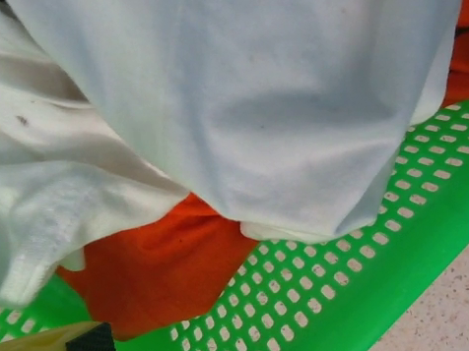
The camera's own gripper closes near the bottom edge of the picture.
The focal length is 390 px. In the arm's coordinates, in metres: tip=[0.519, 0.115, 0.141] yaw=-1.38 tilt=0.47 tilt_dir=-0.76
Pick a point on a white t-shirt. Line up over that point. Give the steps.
White t-shirt: pixel (245, 94)
Spot straight below the gripper: (218, 242)
Gap right in the image: about 0.000 m
Gap up in the image: about 0.060 m
Image right, in the arm's axes = (cos(yaw), sin(yaw)) = (cos(-1.38), sin(-1.38)) = (0.190, -0.982)
Image up, in the arm's axes = (-sin(yaw), cos(yaw)) = (0.982, 0.190)
Move = gap right * image right + gap up * image up = 0.000 * (0.190, -0.982) + 0.060 * (0.982, 0.190) = (0.059, 0.011) m
New position = tip + move = (0.519, 0.115) + (0.059, 0.011) = (0.578, 0.126) m
Length of the move = sqrt(0.059^2 + 0.011^2) = 0.060 m
Lined up before the move (within 0.02 m)? 0.060 >= 0.02, so no
